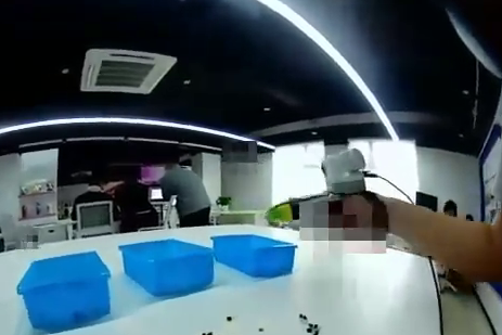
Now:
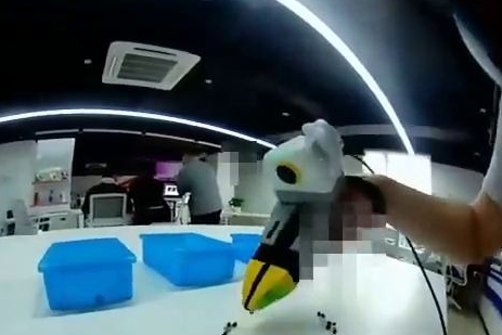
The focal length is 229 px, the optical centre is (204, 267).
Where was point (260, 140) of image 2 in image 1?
[243, 137]
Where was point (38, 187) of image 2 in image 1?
[24, 200]
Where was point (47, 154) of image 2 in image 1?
[31, 166]
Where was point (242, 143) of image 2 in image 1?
[225, 142]
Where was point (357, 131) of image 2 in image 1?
[340, 121]
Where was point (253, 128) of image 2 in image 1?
[235, 126]
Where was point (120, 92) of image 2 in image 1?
[100, 99]
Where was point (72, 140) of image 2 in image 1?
[55, 150]
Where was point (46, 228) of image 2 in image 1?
[35, 241]
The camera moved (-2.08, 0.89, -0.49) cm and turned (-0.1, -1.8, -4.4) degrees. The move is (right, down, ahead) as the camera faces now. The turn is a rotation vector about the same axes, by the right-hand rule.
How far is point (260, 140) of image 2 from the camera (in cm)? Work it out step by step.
In image 1: (243, 137)
Lens distortion: too large to triangulate
Depth by eye: about 420.5 cm
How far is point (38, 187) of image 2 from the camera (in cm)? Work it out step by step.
In image 1: (24, 200)
Lens distortion: too large to triangulate
Depth by eye: about 288.8 cm
